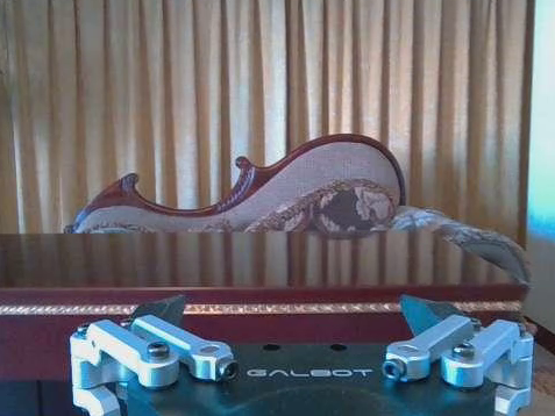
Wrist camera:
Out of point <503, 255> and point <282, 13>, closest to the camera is point <503, 255>.
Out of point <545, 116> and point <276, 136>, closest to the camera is point <545, 116>.
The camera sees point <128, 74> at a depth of 2.72 m.
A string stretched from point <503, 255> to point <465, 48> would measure 1.80 m.
